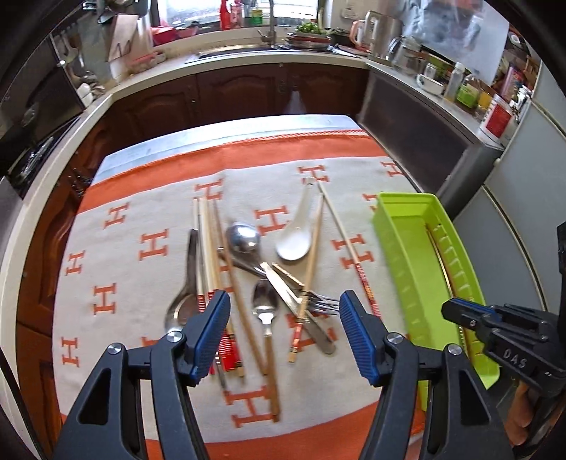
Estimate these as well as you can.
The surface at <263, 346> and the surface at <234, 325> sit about 3.9 cm from each other.
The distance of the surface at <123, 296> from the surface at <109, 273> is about 5.1 cm.
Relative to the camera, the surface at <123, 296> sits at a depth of 22.2 cm.
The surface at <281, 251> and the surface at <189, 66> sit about 77.2 cm from each other.
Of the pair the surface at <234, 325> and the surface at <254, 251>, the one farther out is the surface at <254, 251>.
